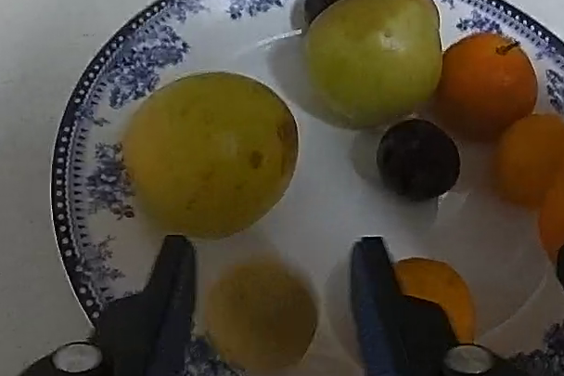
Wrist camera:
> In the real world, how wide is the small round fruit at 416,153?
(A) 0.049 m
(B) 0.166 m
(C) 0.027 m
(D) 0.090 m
C
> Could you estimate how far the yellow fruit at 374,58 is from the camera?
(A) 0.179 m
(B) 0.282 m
A
